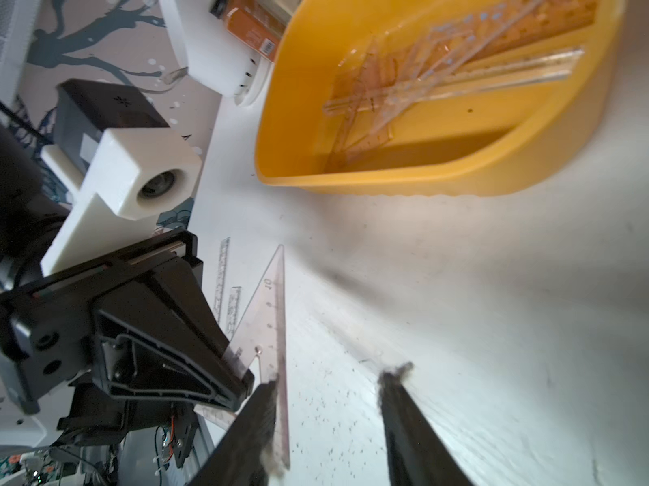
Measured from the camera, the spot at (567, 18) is 14 centimeters away.
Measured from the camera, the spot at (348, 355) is 21 centimeters away.
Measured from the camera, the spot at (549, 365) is 13 centimeters away.
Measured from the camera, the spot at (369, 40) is 26 centimeters away.
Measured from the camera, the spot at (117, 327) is 12 centimeters away.
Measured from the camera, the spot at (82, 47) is 53 centimeters away.
